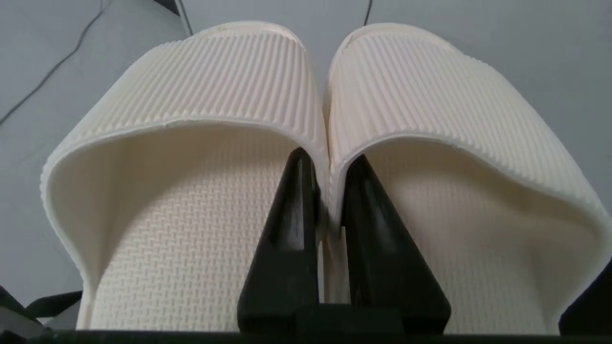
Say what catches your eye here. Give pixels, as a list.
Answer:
- white slippers [229, 105]

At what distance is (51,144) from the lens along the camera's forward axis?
2.457 ft

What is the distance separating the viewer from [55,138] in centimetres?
75.4
